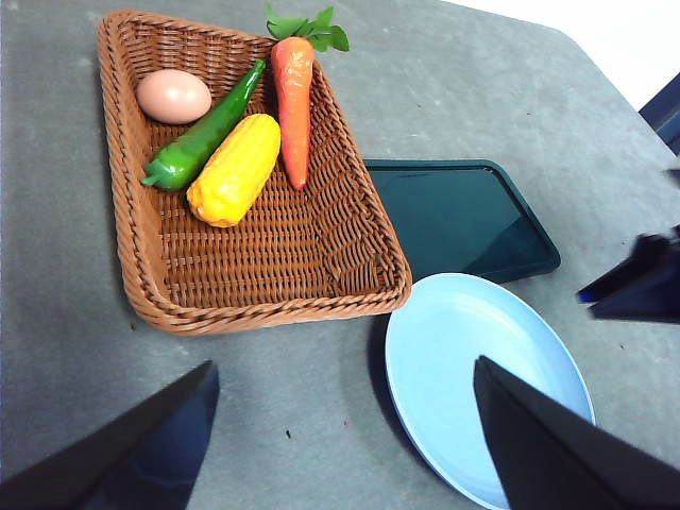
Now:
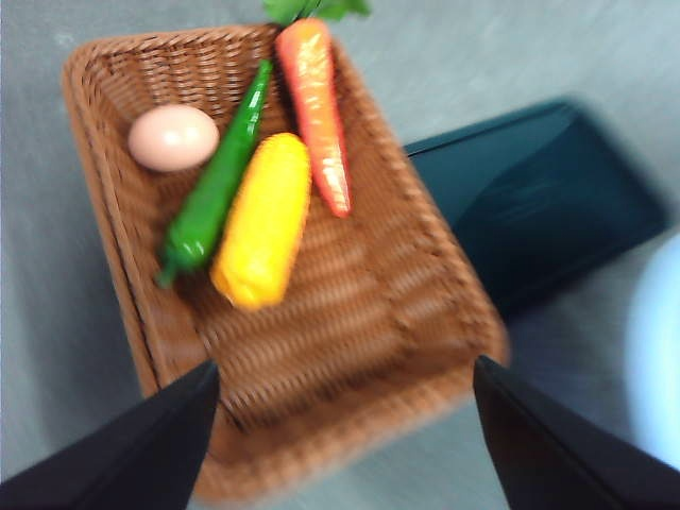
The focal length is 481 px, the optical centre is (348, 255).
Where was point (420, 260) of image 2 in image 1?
[354, 223]
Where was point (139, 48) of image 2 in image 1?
[163, 25]
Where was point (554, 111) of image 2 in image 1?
[476, 168]
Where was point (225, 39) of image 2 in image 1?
[232, 39]
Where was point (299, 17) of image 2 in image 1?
[293, 35]
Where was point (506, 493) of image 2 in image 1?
on the gripper
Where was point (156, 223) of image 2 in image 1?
[147, 152]
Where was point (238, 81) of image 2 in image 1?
[234, 75]
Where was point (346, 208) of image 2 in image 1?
[302, 182]
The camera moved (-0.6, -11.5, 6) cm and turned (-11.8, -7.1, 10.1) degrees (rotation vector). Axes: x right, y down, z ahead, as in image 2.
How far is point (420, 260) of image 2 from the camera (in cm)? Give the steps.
In image 1: (354, 223)
Lens distortion: small
Without the rotation = (354, 223) rotated by (11.8, 7.1, -10.1) degrees = (400, 114)
Shift in y = 114 - 260 = -146 px
Pixels from centre = 114 - 255 = -141 px
Depth = (focal length * move down - pixels from centre * move ahead) / shift = (481 * (-11.5) - (-141) * 6) / (-146) = (-5531.5 - (-846)) / (-146) = -4685.5 / (-146) = 32.1 cm
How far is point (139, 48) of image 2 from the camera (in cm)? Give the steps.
In image 1: (163, 25)
Lens distortion: small
Without the rotation = (163, 25) rotated by (11.8, 7.1, -10.1) degrees = (162, -61)
Shift in y = -61 - 48 = -109 px
Pixels from centre = -61 - 255 = -316 px
Depth = (focal length * move down - pixels from centre * move ahead) / shift = (481 * (-11.5) - (-316) * 6) / (-109) = (-5531.5 - (-1896)) / (-109) = -3635.5 / (-109) = 33.4 cm
